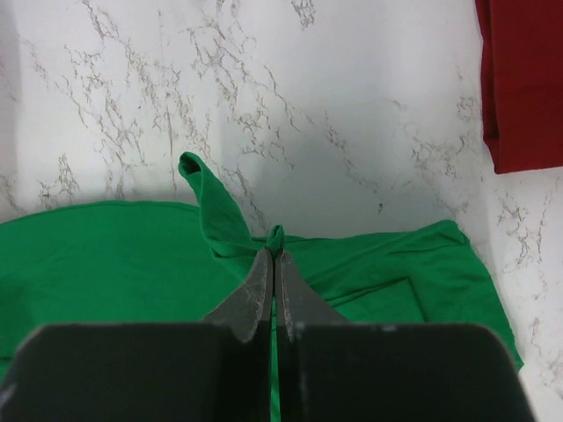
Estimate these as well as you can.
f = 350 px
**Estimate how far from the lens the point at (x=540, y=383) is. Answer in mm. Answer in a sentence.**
The point at (x=540, y=383) has a depth from the camera of 264 mm.

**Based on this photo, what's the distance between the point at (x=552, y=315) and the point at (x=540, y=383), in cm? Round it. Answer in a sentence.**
The point at (x=540, y=383) lies at a distance from the point at (x=552, y=315) of about 6 cm.

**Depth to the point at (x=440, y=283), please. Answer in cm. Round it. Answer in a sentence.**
The range from the camera to the point at (x=440, y=283) is 27 cm.

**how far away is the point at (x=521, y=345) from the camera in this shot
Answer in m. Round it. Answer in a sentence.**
From where the picture was taken, the point at (x=521, y=345) is about 0.27 m away.

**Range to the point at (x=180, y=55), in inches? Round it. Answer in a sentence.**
In camera coordinates, the point at (x=180, y=55) has a depth of 13 in.

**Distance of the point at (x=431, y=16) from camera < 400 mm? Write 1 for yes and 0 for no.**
1

